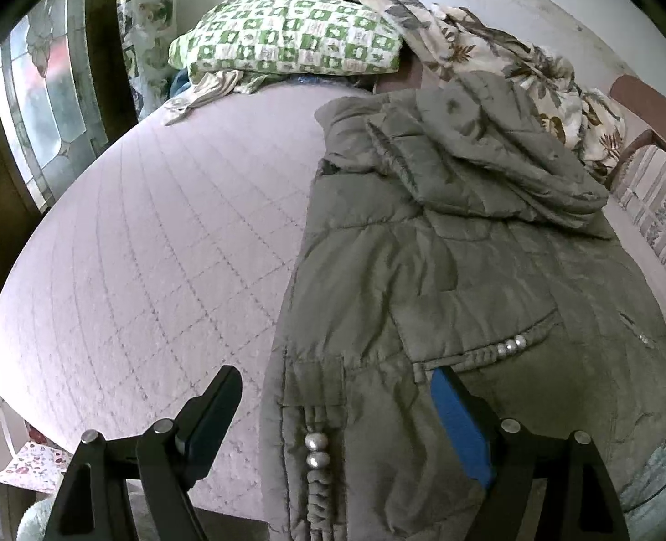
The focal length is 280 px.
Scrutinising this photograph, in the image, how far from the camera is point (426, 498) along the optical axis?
0.329 ft

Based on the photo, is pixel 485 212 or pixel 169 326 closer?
pixel 169 326

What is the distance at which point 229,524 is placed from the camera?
108 millimetres

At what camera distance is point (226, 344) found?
0.546 feet

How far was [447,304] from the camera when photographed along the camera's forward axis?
6.48 inches

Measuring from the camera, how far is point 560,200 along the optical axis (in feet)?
0.661

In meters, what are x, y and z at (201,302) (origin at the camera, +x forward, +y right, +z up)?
(0.183, -0.094, -0.021)

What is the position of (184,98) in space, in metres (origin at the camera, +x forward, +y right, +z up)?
(0.460, -0.318, 0.381)

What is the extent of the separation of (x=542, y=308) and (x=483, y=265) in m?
0.060

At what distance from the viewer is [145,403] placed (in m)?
0.135

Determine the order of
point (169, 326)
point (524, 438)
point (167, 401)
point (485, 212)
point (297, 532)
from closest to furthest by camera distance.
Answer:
point (524, 438) → point (297, 532) → point (167, 401) → point (169, 326) → point (485, 212)

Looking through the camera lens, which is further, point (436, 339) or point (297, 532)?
point (436, 339)

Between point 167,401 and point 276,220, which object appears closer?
point 167,401

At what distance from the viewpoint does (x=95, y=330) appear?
0.156 metres

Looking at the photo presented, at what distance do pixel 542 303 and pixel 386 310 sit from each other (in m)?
0.130

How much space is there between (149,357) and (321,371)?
0.120 metres

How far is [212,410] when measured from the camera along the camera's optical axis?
7.7cm

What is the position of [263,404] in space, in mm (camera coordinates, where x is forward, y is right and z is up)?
(131, -37, -70)

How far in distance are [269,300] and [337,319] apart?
60 millimetres

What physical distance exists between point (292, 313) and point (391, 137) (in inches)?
7.06

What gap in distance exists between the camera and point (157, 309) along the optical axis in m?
0.175

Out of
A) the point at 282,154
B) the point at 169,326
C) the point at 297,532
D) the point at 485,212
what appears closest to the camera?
the point at 297,532

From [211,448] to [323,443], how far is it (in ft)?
0.209
